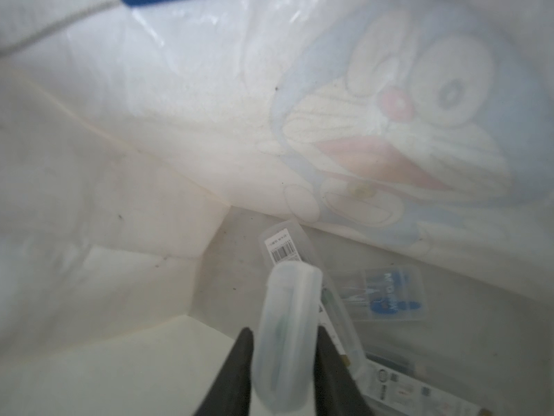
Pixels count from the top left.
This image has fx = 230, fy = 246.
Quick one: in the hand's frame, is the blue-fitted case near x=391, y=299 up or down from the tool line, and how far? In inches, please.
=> down 2.8 in
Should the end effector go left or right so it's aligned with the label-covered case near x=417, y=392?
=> right
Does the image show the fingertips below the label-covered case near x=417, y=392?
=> no
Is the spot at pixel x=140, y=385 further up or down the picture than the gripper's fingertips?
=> down
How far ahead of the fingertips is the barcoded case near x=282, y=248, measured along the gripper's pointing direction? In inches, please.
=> 3.7 in
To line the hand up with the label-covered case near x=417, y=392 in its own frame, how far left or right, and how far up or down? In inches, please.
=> right 3.9 in, down 4.1 in
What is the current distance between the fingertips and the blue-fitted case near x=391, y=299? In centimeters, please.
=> 14.6 cm
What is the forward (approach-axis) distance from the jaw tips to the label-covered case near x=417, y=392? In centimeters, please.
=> 3.5 cm
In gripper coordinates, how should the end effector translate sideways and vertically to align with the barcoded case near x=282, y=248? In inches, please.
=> left 0.1 in, down 1.0 in
